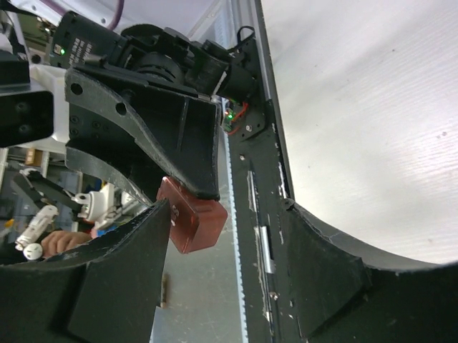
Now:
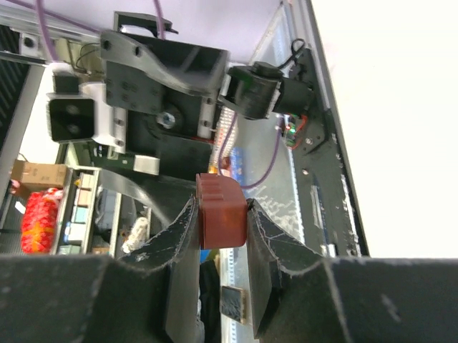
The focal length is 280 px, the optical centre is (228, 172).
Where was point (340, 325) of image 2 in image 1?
on the gripper
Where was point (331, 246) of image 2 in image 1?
[264, 228]
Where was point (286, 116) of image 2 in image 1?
[224, 102]
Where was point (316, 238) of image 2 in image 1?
[250, 221]
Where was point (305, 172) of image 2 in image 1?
[241, 158]
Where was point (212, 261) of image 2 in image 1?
hidden
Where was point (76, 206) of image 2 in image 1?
out of view
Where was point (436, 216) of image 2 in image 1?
[361, 201]
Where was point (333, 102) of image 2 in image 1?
[275, 94]
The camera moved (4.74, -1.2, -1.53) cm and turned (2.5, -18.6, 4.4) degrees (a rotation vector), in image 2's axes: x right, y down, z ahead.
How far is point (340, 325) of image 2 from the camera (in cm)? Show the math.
In image 1: it moves with the camera, so can't triangulate
Depth by eye ≈ 3.4 cm
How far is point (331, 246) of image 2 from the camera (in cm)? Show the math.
In image 1: (264, 228)
Lens distortion: small
Without the rotation = (264, 228) rotated by (-2.5, 18.6, -4.4) degrees = (370, 241)
Shift in x = 370 − 331 = 39 px
Pixels from centre = 370 − 228 = 142 px
Depth = (focal length × move right − pixels from centre × move ahead) / shift = (280 × 4.74 − 142 × (-1.53)) / 39 = (1327.2 − (-217.26)) / 39 = 1544.46 / 39 = 39.6 cm
